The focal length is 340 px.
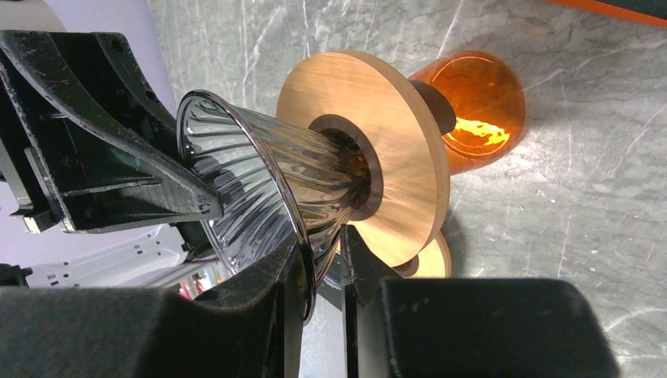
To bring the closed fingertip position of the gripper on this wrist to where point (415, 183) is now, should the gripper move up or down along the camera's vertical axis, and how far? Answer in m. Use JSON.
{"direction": "up", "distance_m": 0.020}

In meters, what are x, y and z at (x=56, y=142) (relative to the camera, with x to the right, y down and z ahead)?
(-0.141, -0.022, 0.168)

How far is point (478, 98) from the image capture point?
0.26 metres

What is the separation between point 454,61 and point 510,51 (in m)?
0.04

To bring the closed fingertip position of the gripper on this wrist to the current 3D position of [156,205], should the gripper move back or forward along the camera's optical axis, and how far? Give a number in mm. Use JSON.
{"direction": "forward", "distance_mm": 35}

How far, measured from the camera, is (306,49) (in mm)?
385

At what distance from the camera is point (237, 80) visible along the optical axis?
0.53 m

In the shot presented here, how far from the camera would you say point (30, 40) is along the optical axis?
0.15 m

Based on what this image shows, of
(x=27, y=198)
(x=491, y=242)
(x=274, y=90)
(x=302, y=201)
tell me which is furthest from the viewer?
(x=274, y=90)

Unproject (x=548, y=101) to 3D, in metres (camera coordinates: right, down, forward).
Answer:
(0.140, -0.057, 0.227)

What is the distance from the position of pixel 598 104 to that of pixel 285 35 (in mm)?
324

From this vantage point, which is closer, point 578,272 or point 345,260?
point 345,260

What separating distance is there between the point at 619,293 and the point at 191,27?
660mm

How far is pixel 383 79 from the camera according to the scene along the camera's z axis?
5.65 inches

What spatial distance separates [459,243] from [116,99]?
0.964 feet

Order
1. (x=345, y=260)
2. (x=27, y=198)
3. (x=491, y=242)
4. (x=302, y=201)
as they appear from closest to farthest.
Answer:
(x=345, y=260)
(x=302, y=201)
(x=27, y=198)
(x=491, y=242)

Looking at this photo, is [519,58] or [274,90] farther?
[274,90]

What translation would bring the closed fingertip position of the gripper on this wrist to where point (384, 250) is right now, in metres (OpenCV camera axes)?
(0.030, 0.015, 0.034)

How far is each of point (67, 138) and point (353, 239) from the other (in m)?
0.16

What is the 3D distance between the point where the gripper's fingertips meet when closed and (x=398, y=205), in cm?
3.8

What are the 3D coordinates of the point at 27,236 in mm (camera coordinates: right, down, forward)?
(-623, 98, 672)

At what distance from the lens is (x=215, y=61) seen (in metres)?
0.56

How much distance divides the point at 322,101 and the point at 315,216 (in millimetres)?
68

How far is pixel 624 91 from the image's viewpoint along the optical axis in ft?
0.65

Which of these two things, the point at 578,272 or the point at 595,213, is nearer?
the point at 595,213

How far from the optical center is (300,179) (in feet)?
0.47

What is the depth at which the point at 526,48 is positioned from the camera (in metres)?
0.23
